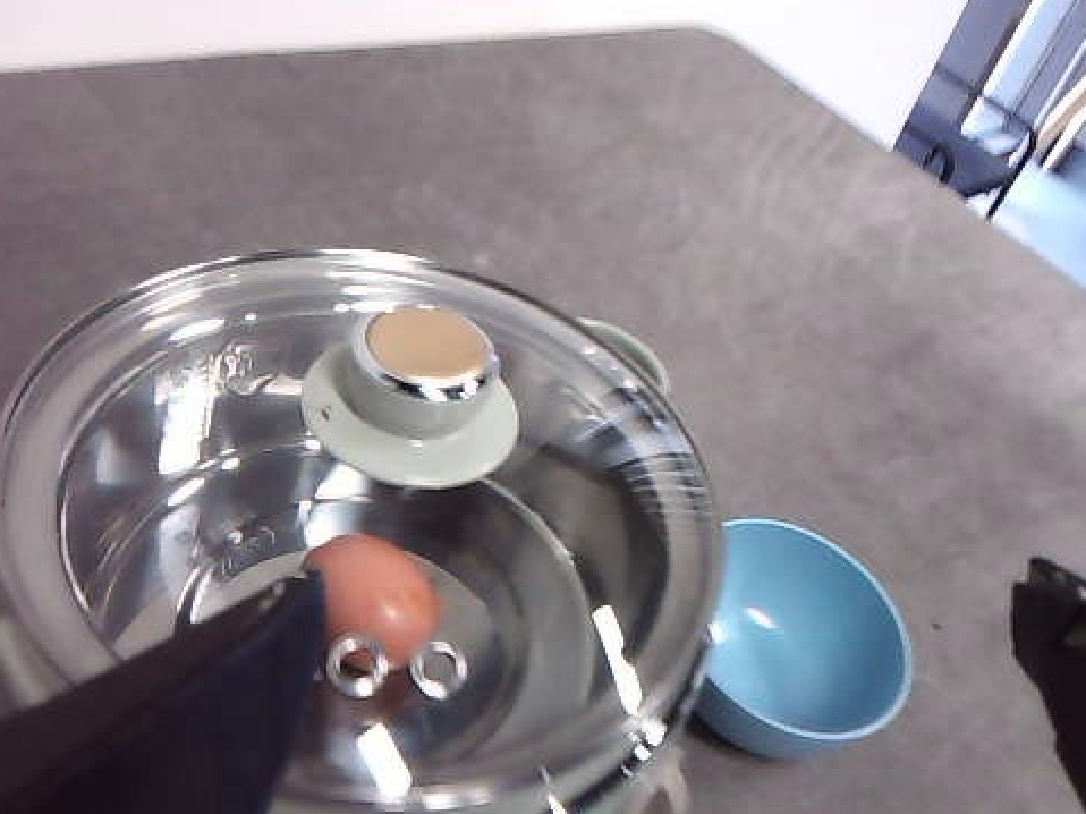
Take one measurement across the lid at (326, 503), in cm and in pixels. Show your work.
True span ≈ 24.0 cm
Edges: (39, 361), (689, 683)
Span in pixels = sqrt((689 - 39)^2 + (683 - 361)^2) = 725 px
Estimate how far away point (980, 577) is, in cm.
62.6
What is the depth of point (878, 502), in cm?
64.7
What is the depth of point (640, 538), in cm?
41.2
